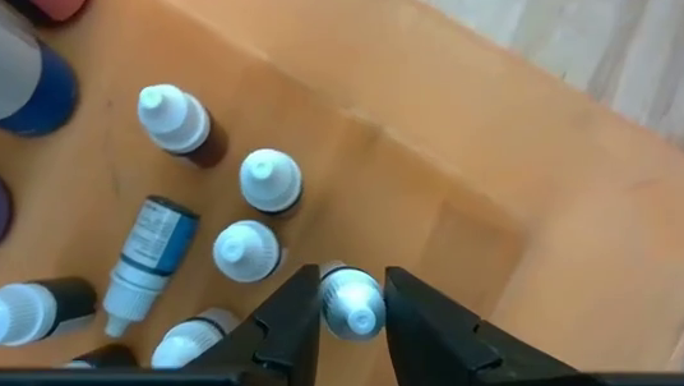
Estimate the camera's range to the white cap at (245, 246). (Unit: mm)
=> 104
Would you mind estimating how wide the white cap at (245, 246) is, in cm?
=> 1.8
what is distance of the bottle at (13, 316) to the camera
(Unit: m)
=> 0.111
